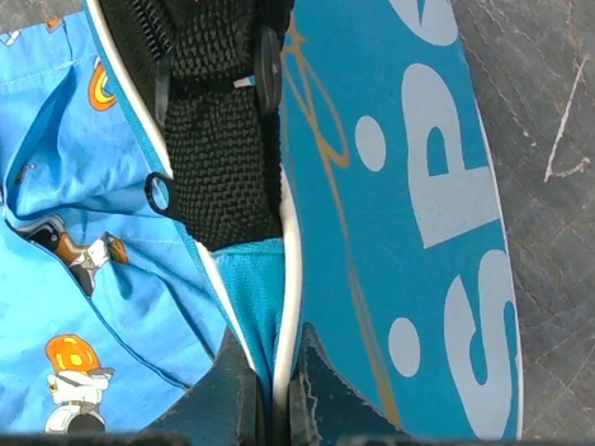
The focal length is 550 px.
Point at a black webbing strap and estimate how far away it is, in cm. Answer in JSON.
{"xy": [220, 128], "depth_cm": 9.3}
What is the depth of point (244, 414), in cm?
8.3
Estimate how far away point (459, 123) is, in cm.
25.4
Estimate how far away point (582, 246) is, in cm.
29.8
